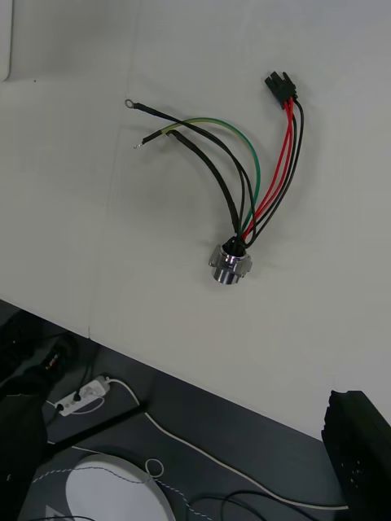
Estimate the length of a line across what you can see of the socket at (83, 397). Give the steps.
Physical size: about 6.7 cm
Opposite edges: (79, 390), (87, 404)
Size in pixels = sqrt((87 - 79)^2 + (404 - 390)^2) = 16 px
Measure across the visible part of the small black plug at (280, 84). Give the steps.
Physical size: about 2.3 cm
Opposite edges: (272, 73), (289, 97)
Size in pixels = sqrt((289 - 272)^2 + (97 - 73)^2) = 29 px
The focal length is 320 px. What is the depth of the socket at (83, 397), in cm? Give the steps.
Distance = focal length * physical size / size in pixels = 320 * 6.7 / 16 = 134.0 cm
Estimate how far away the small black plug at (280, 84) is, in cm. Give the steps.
Distance = focal length * physical size / size in pixels = 320 * 2.3 / 29 = 25.4 cm
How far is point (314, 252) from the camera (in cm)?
26.4
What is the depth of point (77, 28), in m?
0.28
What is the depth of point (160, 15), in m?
0.26
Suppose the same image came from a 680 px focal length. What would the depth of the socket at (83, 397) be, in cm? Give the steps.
Distance = focal length * physical size / size in pixels = 680 * 6.7 / 16 = 284.8 cm
